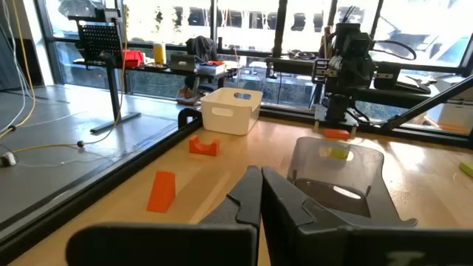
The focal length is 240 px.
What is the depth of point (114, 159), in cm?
231.0
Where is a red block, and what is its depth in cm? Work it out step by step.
Pixel: (338, 134)
Opposite edges: (323, 132), (348, 135)
Span in pixels = √((348 - 323)² + (135 - 132)²) = 25 px
True span ≈ 6.8 cm
Depth = focal length · true span / span in pixels = 240 · 6.8 / 25 = 65.3 cm
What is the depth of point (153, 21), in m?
3.522
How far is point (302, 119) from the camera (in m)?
0.783
